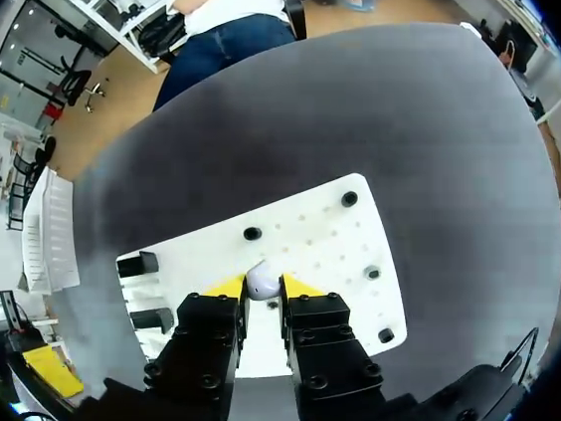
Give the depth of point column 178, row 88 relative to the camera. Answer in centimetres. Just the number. 52.8
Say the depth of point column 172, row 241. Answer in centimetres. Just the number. 19.1
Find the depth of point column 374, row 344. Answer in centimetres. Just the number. 14.1
